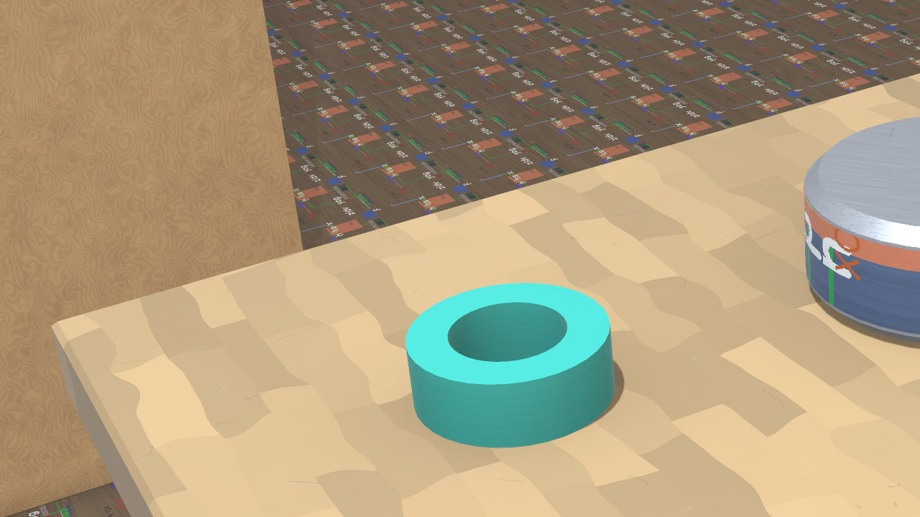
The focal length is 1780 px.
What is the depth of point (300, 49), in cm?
354.3
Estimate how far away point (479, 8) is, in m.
3.65
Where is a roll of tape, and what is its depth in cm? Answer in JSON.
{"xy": [513, 388], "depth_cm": 45.0}
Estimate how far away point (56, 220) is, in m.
2.03
